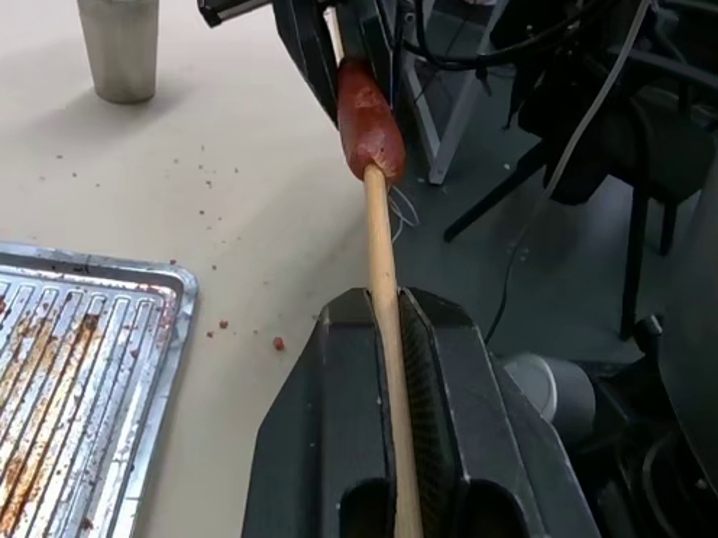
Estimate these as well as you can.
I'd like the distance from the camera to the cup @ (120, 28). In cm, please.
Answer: 39.8 centimeters
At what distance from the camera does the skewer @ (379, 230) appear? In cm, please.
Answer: 11.7 centimeters
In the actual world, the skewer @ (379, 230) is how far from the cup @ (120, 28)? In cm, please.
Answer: 36.8 centimeters
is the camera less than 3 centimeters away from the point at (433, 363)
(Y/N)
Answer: N
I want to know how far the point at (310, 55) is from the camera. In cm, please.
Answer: 20.0 centimeters
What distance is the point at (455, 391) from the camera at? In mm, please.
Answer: 67 millimeters
